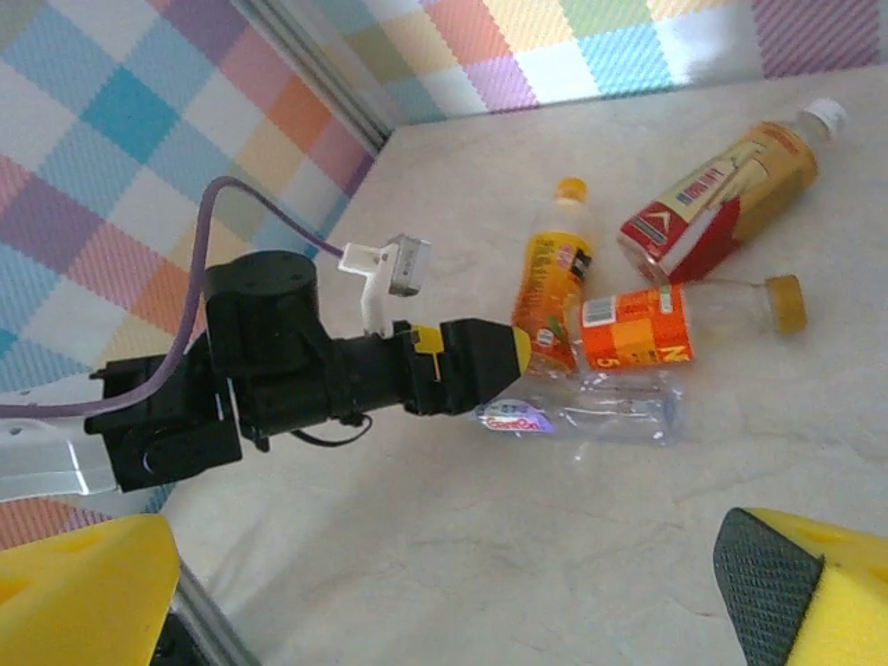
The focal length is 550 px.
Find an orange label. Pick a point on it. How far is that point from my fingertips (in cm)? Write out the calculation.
Where the fingertips would meet: pixel (446, 540), depth ≈ 9.3 cm
Orange label: pixel (638, 326), depth ≈ 40.1 cm
Ahead = object depth - fingertip depth = 40.1 - 9.3 = 30.8 cm
Right of the fingertips ≈ 14.7 cm
Down from the fingertips ≈ -4.1 cm
Distance = sqrt(ahead^2 + right^2 + down^2) = sqrt(30.8^2 + 14.7^2 + (-4.1)^2) = 34.4 cm
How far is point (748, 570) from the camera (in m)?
0.085
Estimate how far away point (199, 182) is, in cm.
76.8
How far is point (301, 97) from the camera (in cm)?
85.2
